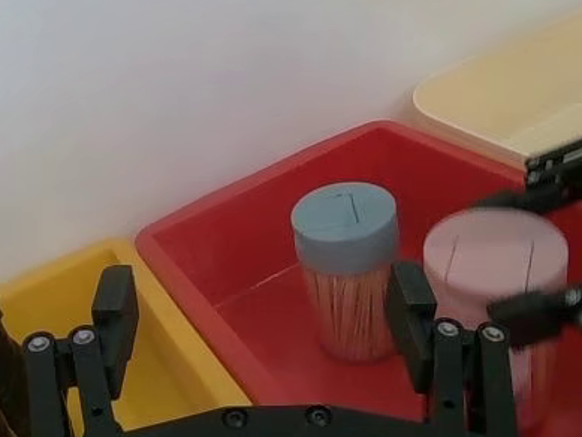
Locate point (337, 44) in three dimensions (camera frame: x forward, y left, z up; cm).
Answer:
(38.1, -2.9, 11.1)

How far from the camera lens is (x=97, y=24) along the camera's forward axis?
0.991ft

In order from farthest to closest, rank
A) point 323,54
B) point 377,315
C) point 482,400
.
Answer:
point 323,54
point 377,315
point 482,400

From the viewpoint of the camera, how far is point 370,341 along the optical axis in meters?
0.318

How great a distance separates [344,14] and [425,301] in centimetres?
26.6

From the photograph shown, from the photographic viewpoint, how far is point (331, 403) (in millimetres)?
307

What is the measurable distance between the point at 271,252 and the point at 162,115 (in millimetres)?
115

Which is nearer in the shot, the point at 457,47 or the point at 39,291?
the point at 39,291

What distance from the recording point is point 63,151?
0.316 m

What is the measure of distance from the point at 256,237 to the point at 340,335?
9.3 centimetres

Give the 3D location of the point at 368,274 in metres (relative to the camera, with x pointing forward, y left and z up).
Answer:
(0.292, -0.037, -0.028)

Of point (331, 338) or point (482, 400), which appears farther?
point (331, 338)

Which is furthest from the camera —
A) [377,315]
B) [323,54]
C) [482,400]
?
[323,54]

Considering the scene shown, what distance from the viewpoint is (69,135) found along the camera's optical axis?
1.034 ft

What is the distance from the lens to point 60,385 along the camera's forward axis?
0.136 metres

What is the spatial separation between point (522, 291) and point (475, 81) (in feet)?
0.965

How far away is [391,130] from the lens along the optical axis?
0.394m

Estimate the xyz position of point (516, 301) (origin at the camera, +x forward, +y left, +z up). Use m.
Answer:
(0.181, -0.067, -0.025)

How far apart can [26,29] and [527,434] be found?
1.014 ft

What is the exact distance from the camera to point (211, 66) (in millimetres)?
342

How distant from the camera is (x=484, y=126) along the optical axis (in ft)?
1.514

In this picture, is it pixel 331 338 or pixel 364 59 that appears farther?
pixel 364 59

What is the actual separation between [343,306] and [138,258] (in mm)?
115
